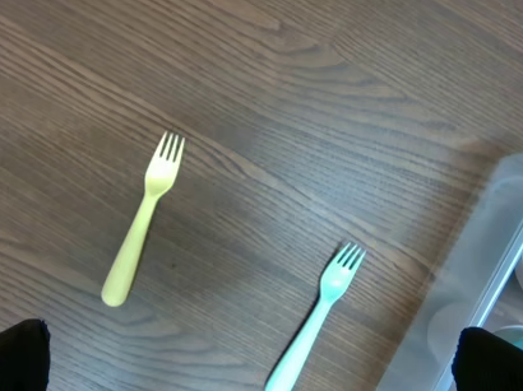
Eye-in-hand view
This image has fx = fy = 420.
Measured against the claw, the yellow fork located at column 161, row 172 lies left.
The forward offset of the yellow fork from the gripper's fingertips along the gripper's pointing direction is 10.4 inches.
